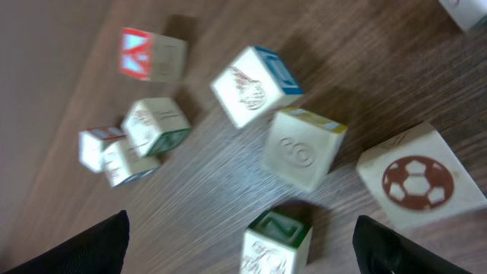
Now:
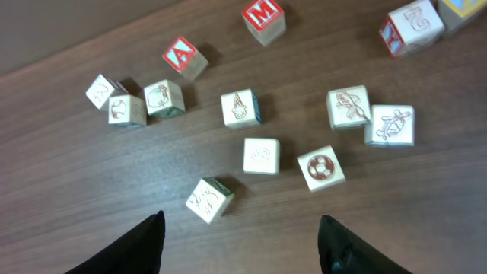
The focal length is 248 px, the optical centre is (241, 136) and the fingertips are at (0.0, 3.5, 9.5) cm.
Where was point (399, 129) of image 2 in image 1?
out of view
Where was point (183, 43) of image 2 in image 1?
[132, 36]
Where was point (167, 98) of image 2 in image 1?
[152, 125]
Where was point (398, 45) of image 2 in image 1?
out of view
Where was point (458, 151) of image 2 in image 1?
out of view
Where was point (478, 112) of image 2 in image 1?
out of view
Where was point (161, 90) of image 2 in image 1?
[139, 119]
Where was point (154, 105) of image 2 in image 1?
[143, 142]
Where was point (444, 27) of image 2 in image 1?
out of view
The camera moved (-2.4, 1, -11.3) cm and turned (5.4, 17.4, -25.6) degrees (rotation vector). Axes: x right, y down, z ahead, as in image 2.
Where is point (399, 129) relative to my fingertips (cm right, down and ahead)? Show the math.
In image 1: out of view, so can't triangulate
Estimated depth ≈ 19.6 cm
Right of the camera = (x − centre x) × depth / focal length = (399 − 241) × 19.6 / 248 = 12.5 cm
Down from the camera = (y − centre y) × depth / focal length = (129 − 136) × 19.6 / 248 = -0.6 cm
From the fingertips = (right, down, depth) − fingertips = (12.5, -0.6, 19.6) − (0.0, 3.5, 9.5) = (12.5, -4.1, 10.1) cm
If I closed now, would that point be between the fingertips? no
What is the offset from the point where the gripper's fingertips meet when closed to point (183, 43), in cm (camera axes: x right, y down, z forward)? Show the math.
In image 1: (132, 36)
Lens distortion: small
With the camera's turn undone = (132, 36) rotated by (-5.4, -17.4, 25.6) degrees = (97, -11)
Disparity in x = 97 − 183 = -86 px
Pixels from centre = 97 − 241 = -144 px
Depth = (focal length × move right − pixels from centre × move ahead) / disparity = (248 × (-2.4) − (-144) × (-11.3)) / (-86) = (-595.2 − 1627.2) / (-86) = -2222.4 / (-86) = 25.8 cm
Right of the camera = (x − centre x) × depth / focal length = (183 − 241) × 25.8 / 248 = -6.0 cm
Down from the camera = (y − centre y) × depth / focal length = (43 − 136) × 25.8 / 248 = -9.7 cm
From the fingertips = (right, down, depth) − fingertips = (-6.0, -9.7, 25.8) − (0.0, 3.5, 9.5) = (-6.0, -13.2, 16.3) cm
If I closed now, would that point be between the fingertips? no
